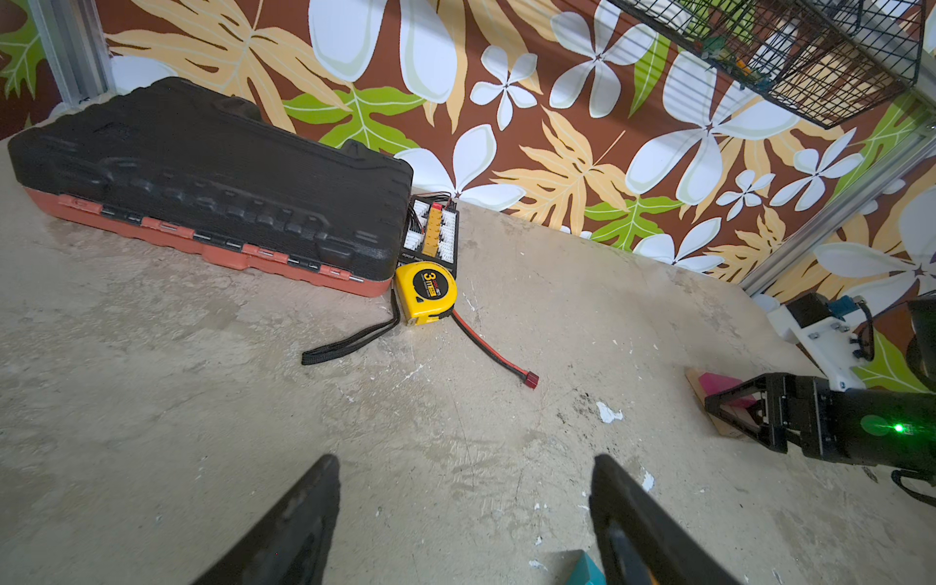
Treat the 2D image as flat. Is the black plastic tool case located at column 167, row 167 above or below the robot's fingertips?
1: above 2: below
1
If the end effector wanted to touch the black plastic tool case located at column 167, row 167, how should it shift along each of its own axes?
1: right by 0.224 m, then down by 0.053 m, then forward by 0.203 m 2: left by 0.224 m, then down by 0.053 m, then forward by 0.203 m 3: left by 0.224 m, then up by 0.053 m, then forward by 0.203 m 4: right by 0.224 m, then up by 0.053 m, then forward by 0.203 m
3
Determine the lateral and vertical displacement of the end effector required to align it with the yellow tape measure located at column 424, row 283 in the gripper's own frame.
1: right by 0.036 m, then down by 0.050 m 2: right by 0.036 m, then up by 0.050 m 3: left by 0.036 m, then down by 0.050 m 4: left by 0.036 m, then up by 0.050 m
3
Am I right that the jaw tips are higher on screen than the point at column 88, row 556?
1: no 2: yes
2
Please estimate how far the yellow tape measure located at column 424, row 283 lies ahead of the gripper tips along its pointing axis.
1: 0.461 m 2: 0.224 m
2
